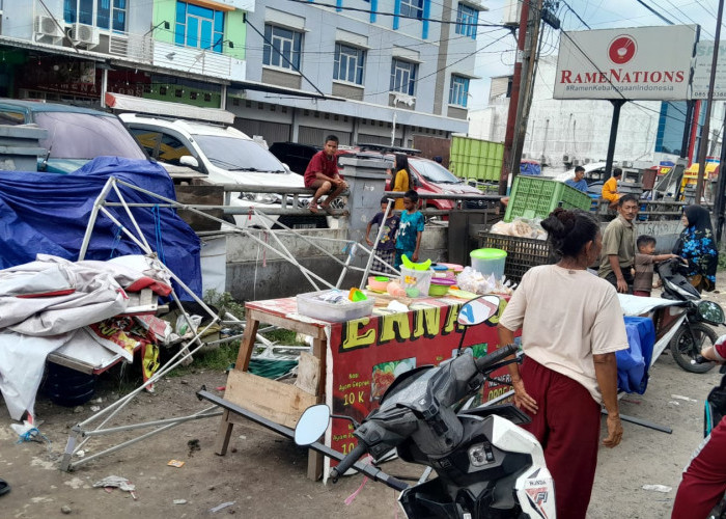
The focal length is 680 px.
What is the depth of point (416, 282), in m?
5.289
